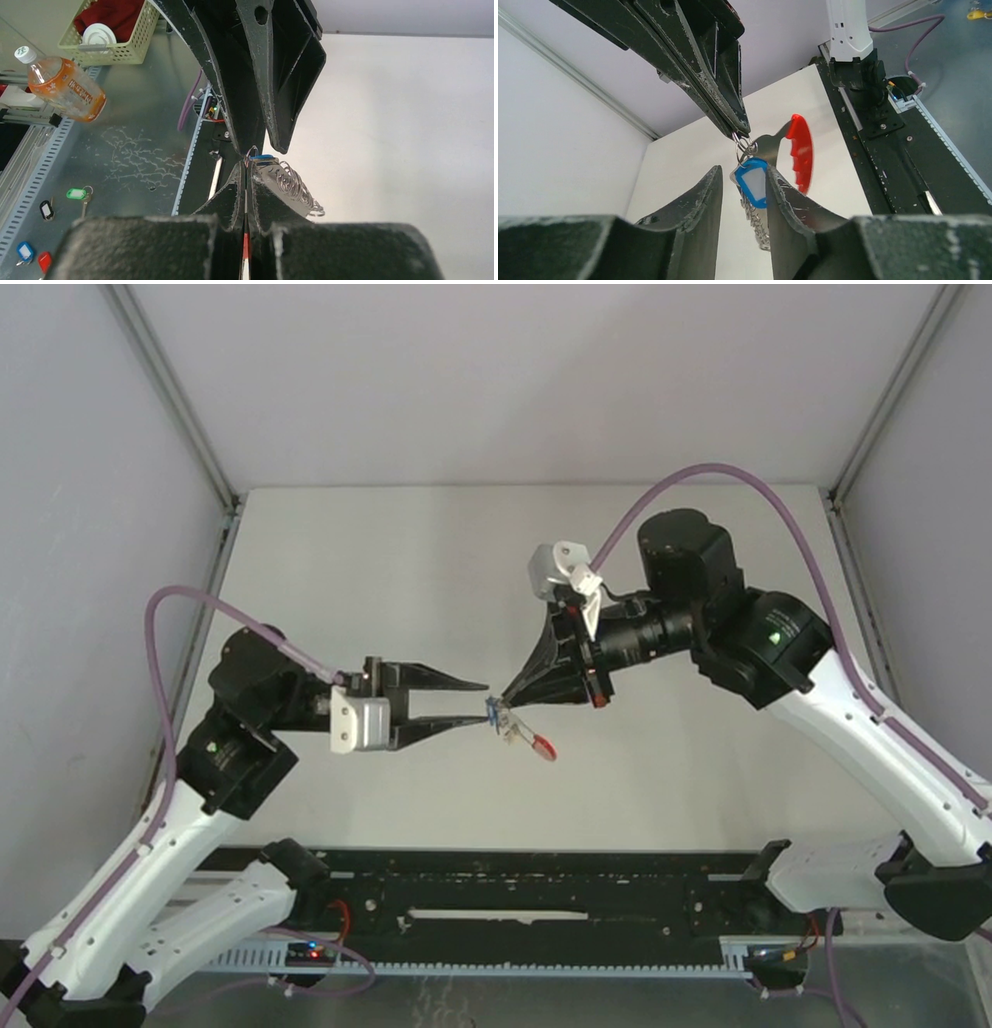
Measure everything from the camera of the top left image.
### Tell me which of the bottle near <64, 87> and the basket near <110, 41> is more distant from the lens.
basket

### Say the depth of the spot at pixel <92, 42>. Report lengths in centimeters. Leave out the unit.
68.8

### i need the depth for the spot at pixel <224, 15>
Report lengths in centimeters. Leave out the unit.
16.6

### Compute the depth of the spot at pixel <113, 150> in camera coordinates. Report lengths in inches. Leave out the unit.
23.4

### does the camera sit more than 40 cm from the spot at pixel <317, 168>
Yes

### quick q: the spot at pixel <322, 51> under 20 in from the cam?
Yes

